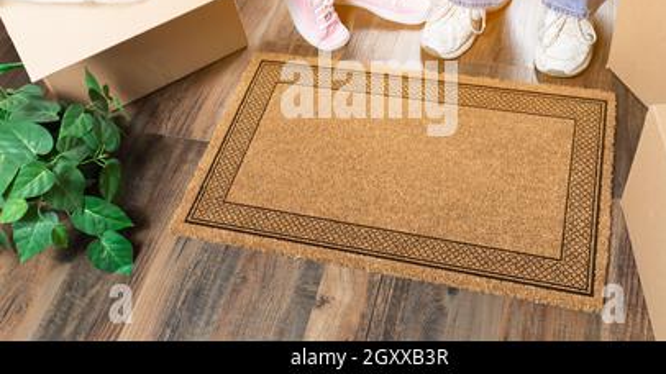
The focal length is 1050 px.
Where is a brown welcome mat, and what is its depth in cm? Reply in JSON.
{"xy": [414, 177], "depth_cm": 194.2}
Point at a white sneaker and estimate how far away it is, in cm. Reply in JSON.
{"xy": [565, 45], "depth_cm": 204.9}
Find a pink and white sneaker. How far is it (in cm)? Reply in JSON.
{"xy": [307, 0], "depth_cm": 213.1}
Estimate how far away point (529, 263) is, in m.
1.824
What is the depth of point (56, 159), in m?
1.807
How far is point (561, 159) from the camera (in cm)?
194.4
